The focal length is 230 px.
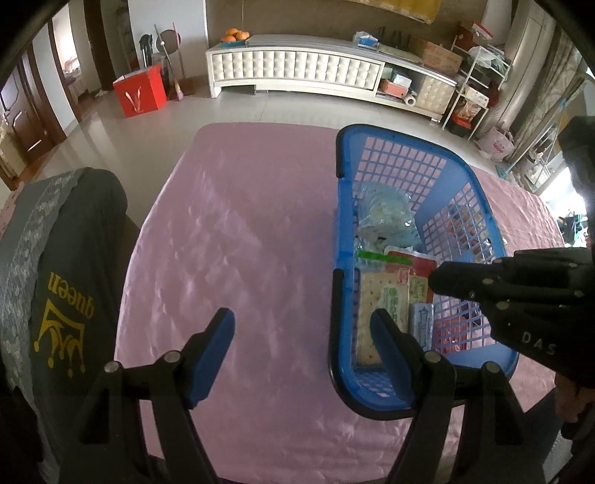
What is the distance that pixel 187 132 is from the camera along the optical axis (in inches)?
42.45

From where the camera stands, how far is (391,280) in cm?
23.8

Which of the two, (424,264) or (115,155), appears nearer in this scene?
(424,264)

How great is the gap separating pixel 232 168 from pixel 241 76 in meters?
1.312

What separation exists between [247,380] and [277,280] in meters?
0.119

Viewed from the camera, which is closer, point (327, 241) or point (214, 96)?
point (327, 241)

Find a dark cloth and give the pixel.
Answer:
(71, 283)

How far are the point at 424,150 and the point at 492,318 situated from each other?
8.66 inches

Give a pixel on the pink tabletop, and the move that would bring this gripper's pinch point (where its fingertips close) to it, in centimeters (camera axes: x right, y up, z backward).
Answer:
(242, 231), offset (-7.6, 5.9, -15.7)

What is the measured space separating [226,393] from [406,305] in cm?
21.8

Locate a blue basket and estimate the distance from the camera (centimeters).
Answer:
(417, 238), 24.8 centimeters

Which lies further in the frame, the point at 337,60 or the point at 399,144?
the point at 337,60

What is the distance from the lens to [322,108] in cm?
123.4

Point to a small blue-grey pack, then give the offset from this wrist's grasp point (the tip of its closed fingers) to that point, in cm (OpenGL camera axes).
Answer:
(422, 324), offset (13.6, -4.8, -9.0)

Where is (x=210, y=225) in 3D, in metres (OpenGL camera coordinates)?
(-0.122, 0.033, -0.287)

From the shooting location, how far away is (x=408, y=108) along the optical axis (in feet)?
4.236

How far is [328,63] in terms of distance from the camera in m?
1.059

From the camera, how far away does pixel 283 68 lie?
1.101 m

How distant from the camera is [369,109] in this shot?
4.242 ft

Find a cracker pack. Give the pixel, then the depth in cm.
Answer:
(372,290), 23.3 cm

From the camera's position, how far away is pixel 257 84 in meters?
1.196

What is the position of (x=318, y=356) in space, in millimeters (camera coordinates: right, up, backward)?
(18, -114, -226)
